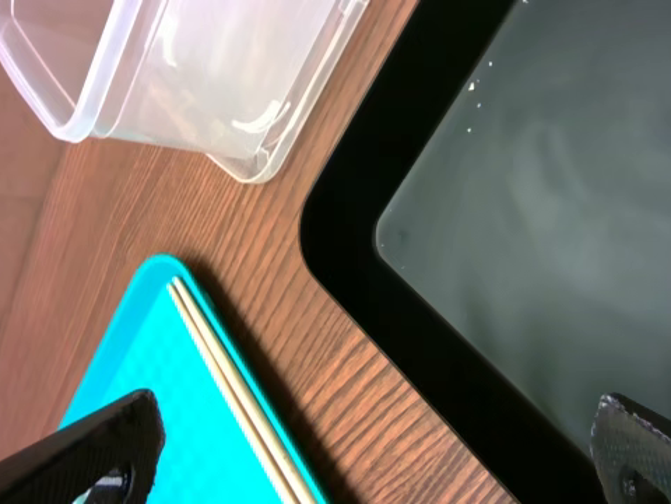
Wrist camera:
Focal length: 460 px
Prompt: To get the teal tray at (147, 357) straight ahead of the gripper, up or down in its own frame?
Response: Down

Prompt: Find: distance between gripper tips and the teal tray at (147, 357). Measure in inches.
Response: 11.4in

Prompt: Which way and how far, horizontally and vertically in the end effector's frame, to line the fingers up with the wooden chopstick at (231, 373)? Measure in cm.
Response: Left by 8.4cm / down by 10.3cm

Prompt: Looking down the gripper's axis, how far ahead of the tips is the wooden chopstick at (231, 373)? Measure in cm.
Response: 13.7cm

